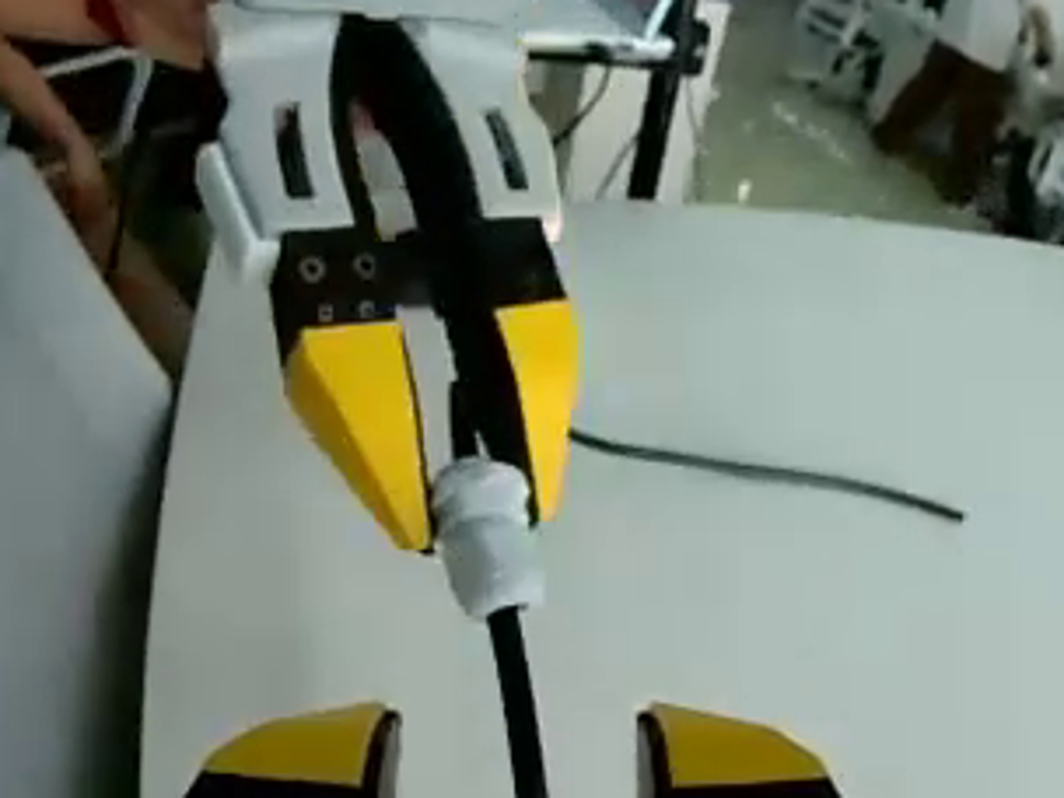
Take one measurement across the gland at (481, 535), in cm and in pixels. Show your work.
Actual size ≈ 1.9 cm
Endpoints: (434, 544), (530, 526)
Size in the image = √((530 - 434)² + (544 - 526)²) = 98 px
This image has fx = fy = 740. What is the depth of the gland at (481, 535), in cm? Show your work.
Distance = focal length · actual size / size in the image = 740 · 1.9 / 98 = 14.3 cm
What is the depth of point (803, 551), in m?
0.356
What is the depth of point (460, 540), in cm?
13.9
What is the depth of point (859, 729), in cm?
27.3
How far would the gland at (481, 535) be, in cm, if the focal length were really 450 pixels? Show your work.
Distance = focal length · actual size / size in the image = 450 · 1.9 / 98 = 8.7 cm
